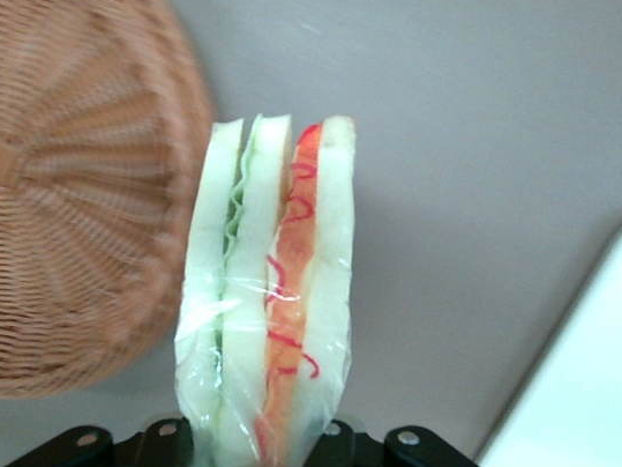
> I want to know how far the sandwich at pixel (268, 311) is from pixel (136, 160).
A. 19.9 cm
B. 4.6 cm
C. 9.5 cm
A
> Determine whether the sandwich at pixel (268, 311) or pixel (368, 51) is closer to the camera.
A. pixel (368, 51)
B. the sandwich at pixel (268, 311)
B
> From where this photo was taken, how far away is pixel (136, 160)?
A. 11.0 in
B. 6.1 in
A
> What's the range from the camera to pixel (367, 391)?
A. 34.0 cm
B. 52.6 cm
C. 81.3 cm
A
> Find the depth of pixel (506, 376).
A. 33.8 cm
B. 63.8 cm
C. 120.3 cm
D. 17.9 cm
A
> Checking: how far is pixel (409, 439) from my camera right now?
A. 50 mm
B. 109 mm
B
